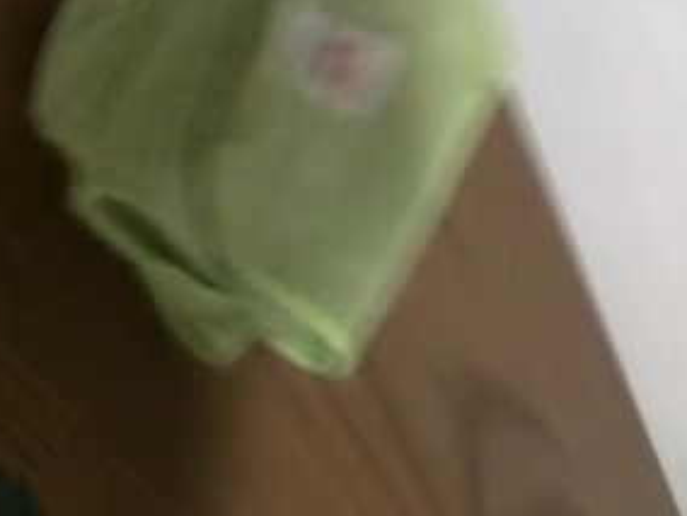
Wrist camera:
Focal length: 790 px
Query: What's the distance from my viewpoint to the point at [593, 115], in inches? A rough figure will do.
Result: About 13 in.
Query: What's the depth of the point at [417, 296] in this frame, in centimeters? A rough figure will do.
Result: Around 31 cm.
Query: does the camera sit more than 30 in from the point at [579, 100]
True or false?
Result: false
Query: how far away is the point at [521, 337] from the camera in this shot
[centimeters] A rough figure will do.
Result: It's roughly 36 cm from the lens.
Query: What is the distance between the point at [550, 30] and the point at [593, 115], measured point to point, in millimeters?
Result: That's roughly 44 mm.
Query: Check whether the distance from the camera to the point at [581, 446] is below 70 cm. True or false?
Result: true
